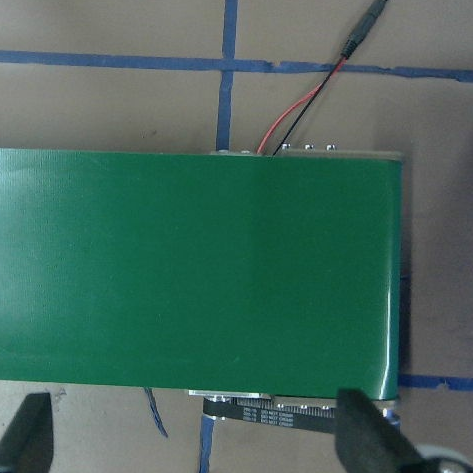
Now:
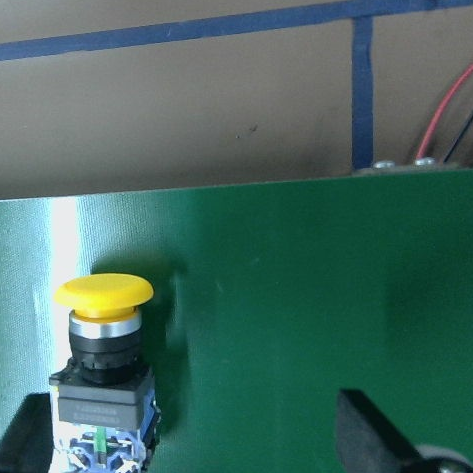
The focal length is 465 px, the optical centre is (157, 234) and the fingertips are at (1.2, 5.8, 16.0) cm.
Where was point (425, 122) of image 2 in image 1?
[260, 139]
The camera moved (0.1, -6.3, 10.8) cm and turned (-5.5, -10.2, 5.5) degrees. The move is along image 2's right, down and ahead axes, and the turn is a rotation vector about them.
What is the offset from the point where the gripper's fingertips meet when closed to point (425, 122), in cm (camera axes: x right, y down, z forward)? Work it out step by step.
In image 1: (260, 139)
Lens distortion: small
Without the rotation = (260, 139) rotated by (5.5, 10.2, -5.5) degrees = (343, 70)
Disparity in x = 343 − 425 = -82 px
Pixels from centre = 343 − 157 = 186 px
Depth = (focal length × move right − pixels from centre × move ahead) / disparity = (465 × 0.1 − 186 × 10.8) / (-82) = (46.5 − 2008.8) / (-82) = -1962.3 / (-82) = 23.9 cm
Right of the camera = (x − centre x) × depth / focal length = (425 − 157) × 23.9 / 465 = 13.8 cm
Down from the camera = (y − centre y) × depth / focal length = (122 − 234) × 23.9 / 465 = -5.8 cm
From the fingertips = (right, down, depth) − fingertips = (13.8, -5.8, 23.9) − (1.2, 5.8, 16.0) = (12.6, -11.6, 7.9) cm
Is that point where the fingertips would close? no
